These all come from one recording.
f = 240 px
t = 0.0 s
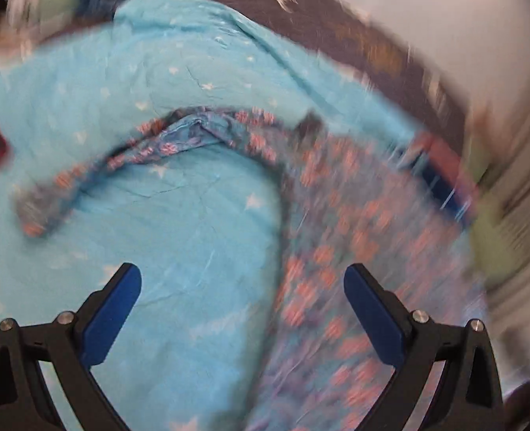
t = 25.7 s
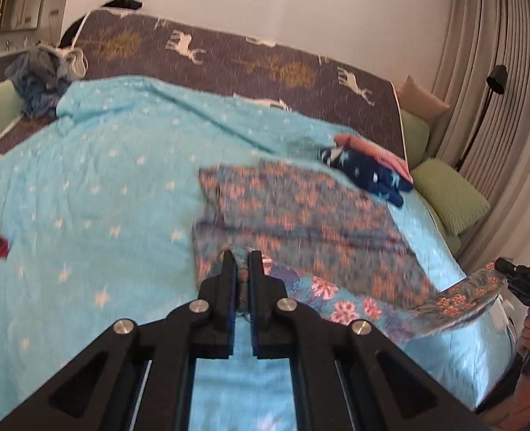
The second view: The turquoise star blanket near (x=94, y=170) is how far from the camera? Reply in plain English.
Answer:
The distance between the lens and the turquoise star blanket near (x=94, y=170) is 47.5 centimetres.
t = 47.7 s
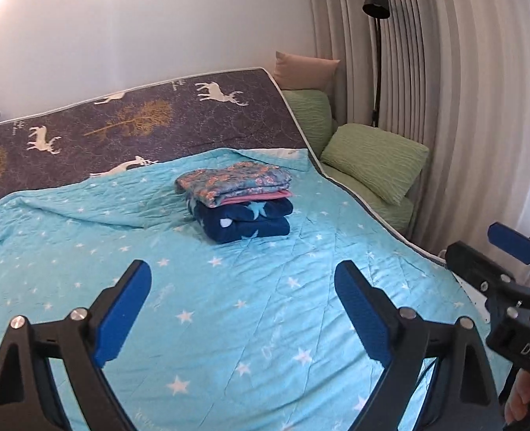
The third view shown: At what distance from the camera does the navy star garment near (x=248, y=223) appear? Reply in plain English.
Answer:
In camera coordinates, the navy star garment near (x=248, y=223) has a depth of 52.7 centimetres.
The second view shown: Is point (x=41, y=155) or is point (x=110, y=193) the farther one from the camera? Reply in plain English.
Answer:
Between point (x=41, y=155) and point (x=110, y=193), the object deeper in the scene is point (x=41, y=155).
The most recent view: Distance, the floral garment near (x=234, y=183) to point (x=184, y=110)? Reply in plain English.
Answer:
Taking depth into account, the floral garment near (x=234, y=183) and point (x=184, y=110) are 76.4 centimetres apart.
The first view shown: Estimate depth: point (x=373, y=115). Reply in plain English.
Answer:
The depth at point (x=373, y=115) is 77.0 centimetres.
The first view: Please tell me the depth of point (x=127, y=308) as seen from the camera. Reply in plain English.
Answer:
The photo places point (x=127, y=308) at a depth of 8.8 centimetres.
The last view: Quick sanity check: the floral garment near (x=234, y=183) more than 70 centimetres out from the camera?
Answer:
no
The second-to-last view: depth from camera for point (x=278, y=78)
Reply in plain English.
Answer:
The distance between the lens and point (x=278, y=78) is 107.8 centimetres.
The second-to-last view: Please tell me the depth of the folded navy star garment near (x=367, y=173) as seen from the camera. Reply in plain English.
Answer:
The folded navy star garment near (x=367, y=173) is at a depth of 62.9 centimetres.
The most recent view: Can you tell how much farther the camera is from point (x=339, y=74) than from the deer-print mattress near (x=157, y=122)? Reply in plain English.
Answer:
Point (x=339, y=74) is more remote from the camera than the deer-print mattress near (x=157, y=122) by 31.0 centimetres.
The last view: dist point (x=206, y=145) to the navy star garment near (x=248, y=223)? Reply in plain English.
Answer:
In the real scene, point (x=206, y=145) and the navy star garment near (x=248, y=223) are separated by 60.3 centimetres, point to point.
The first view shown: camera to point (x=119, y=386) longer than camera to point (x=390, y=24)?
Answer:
no
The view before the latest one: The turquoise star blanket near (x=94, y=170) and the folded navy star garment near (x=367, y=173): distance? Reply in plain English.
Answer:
Straight-line distance, the turquoise star blanket near (x=94, y=170) to the folded navy star garment near (x=367, y=173): 71.2 centimetres.
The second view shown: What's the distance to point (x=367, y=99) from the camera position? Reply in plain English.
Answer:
Point (x=367, y=99) lies at roughly 119.0 centimetres from the camera.
